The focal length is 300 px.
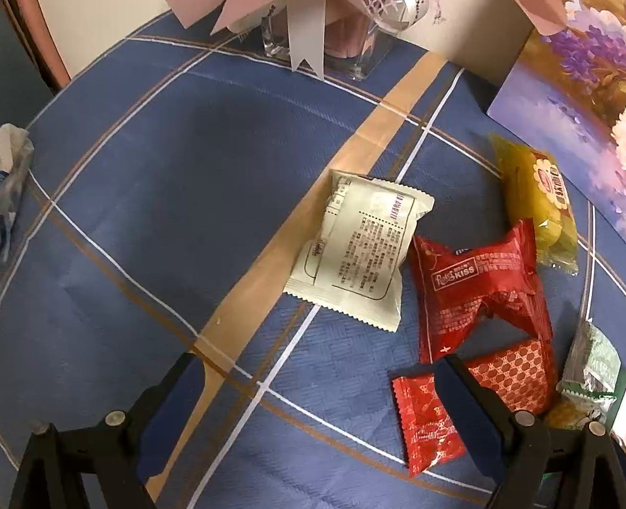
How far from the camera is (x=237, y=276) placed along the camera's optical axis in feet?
0.55

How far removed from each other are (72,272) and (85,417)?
3.99 inches

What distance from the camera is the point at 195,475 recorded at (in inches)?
4.81

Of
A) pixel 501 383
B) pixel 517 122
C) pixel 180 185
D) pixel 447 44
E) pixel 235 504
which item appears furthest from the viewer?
pixel 447 44

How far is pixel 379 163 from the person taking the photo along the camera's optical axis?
202mm

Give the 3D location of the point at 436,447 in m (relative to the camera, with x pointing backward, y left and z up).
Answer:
(-0.130, -0.070, -0.108)

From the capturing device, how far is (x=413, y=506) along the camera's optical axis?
0.12 metres

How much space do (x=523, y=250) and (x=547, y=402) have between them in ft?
0.36

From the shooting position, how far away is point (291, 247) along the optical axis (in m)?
0.17

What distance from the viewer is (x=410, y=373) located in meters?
0.15

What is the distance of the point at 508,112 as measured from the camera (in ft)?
0.72

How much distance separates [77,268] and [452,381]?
23.4 centimetres

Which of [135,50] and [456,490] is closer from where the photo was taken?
[456,490]

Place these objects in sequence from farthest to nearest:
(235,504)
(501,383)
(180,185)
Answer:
(180,185) > (501,383) > (235,504)

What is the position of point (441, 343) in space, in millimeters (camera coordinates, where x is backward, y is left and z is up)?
(-143, -70, -47)

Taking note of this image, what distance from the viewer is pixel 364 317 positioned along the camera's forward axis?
158 millimetres

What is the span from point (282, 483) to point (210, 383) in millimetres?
69

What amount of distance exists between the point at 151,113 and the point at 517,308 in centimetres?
30.9

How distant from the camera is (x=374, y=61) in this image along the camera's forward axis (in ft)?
0.82

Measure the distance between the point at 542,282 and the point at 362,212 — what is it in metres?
0.15

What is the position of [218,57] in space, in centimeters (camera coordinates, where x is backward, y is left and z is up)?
(-25.1, 10.0, 21.0)

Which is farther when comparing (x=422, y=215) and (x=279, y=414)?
(x=422, y=215)

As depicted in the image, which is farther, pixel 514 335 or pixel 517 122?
pixel 517 122
